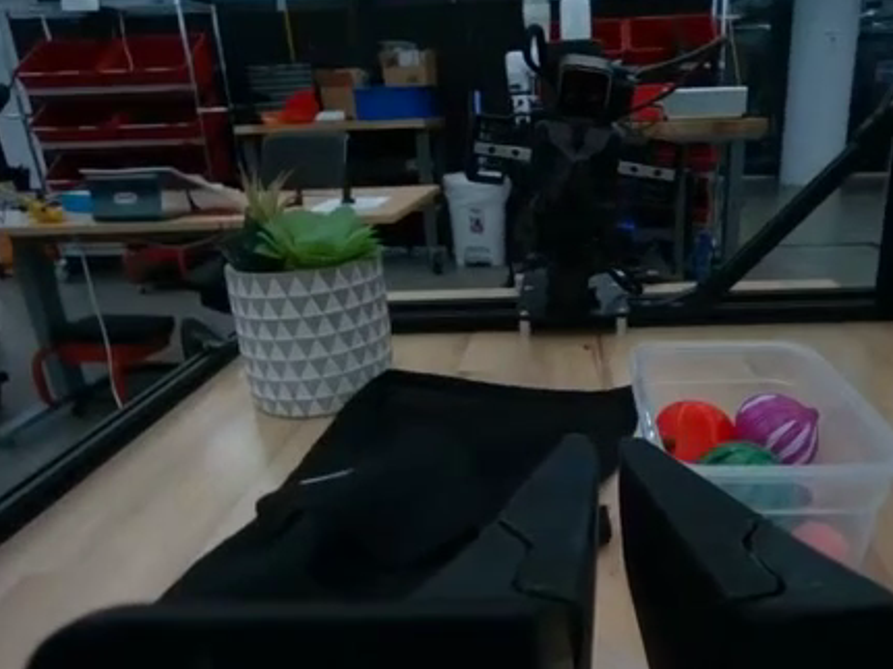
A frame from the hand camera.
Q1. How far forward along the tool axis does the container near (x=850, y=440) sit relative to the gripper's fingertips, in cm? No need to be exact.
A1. 23

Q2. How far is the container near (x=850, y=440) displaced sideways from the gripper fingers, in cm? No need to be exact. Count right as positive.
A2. 15

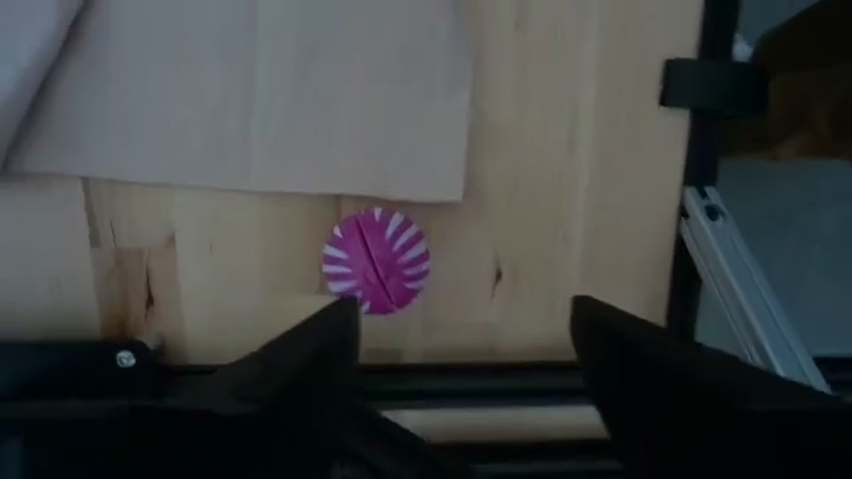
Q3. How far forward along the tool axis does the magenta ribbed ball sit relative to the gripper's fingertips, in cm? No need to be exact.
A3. 9

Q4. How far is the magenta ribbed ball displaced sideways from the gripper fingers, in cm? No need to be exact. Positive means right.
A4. -4

